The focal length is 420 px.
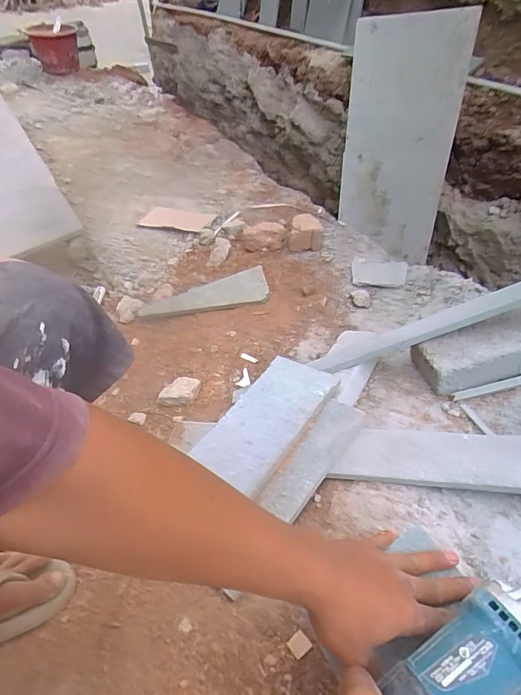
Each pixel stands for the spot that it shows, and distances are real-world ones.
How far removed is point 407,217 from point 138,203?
40.03 inches

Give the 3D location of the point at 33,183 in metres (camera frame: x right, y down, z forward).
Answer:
(-0.622, -0.452, 1.149)

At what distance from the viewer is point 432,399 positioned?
653 mm

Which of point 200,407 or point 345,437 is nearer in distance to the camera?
point 345,437

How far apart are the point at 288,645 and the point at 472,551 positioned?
236 millimetres

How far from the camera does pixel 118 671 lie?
434mm

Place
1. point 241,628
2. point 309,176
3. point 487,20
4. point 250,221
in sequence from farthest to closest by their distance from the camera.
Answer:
point 309,176 > point 487,20 > point 250,221 > point 241,628

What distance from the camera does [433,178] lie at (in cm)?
149.5

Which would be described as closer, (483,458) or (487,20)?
(483,458)

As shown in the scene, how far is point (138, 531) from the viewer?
245mm

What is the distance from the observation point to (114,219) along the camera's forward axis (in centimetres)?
127.4

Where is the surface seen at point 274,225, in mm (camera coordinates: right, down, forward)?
(37, -324, 1106)

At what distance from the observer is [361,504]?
542 millimetres

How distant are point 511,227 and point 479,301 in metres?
0.93

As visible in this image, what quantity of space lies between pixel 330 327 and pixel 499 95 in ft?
3.96

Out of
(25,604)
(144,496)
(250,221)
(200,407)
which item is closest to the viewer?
(144,496)

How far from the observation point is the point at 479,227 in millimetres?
1468

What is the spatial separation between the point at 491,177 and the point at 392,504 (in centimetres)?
134.7

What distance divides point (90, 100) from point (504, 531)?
8.438ft

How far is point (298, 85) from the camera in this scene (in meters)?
2.03

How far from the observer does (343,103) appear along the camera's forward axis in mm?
1814

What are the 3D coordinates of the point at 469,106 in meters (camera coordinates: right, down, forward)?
(0.724, -0.833, 1.440)

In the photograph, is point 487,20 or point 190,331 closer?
point 190,331
